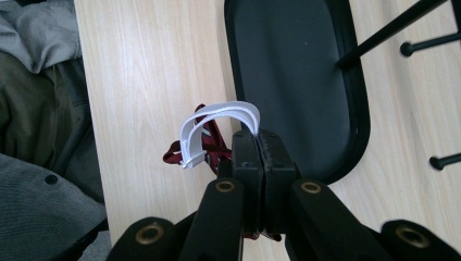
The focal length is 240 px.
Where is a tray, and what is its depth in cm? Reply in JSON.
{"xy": [294, 82], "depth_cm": 31.3}
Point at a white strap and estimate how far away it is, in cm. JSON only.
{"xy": [229, 112], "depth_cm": 13.4}
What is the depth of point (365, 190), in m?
0.311
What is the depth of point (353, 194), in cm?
31.1
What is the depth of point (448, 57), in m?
0.318
